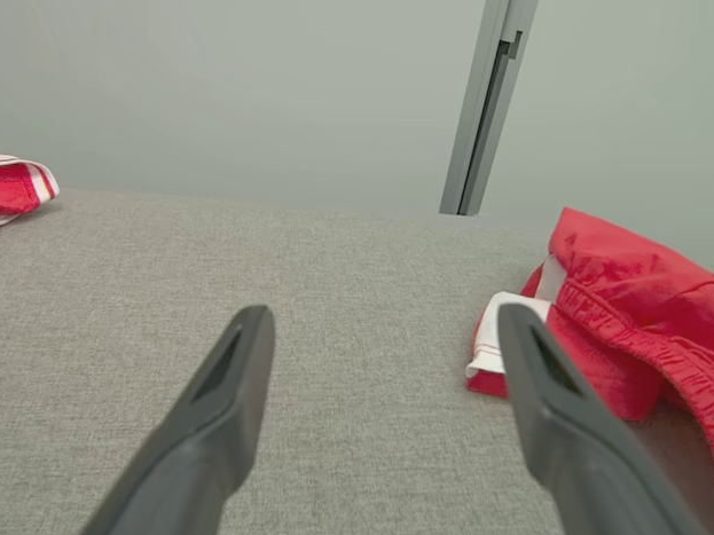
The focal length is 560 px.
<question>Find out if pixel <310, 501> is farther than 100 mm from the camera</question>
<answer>Yes.</answer>
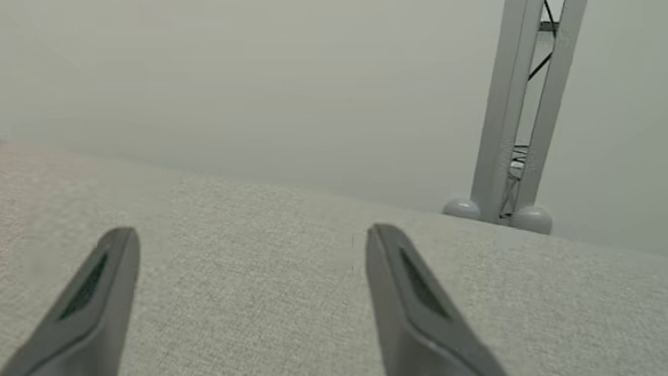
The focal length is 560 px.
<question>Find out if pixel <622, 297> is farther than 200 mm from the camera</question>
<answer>Yes.</answer>
